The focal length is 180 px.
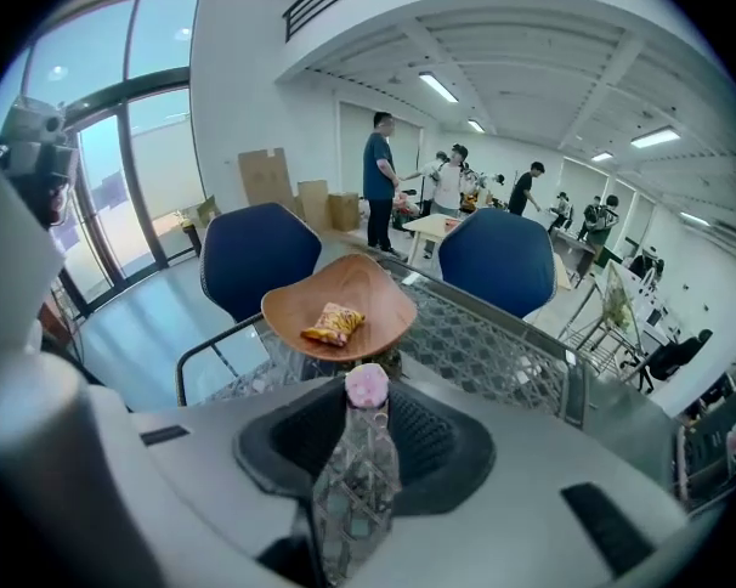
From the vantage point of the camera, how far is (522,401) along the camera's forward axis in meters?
0.227

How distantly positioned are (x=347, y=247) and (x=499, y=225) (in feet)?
7.694

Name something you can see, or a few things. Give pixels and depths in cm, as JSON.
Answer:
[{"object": "bowl", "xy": [383, 298], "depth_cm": 36.0}, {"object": "plastic bottle", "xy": [367, 388], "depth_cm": 10.3}]

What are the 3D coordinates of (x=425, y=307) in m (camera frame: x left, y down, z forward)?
(-0.137, 0.033, 0.423)

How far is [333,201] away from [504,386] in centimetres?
375.7

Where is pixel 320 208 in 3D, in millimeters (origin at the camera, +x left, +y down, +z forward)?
(935, -1664, 3322)

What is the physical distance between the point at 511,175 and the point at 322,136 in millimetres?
5074

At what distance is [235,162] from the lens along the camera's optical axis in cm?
195.0

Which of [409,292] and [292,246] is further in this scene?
[292,246]

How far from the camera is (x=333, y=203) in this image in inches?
131.50

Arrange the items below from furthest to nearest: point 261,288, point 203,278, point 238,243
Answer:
point 261,288
point 238,243
point 203,278

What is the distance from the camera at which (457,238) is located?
0.650 metres

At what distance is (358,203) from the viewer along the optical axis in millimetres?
3517

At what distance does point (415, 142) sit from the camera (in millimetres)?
4499

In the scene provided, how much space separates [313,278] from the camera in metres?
0.381

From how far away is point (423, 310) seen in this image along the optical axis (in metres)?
0.417

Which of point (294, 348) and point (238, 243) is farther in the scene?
point (238, 243)

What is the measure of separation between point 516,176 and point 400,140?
343.4 centimetres
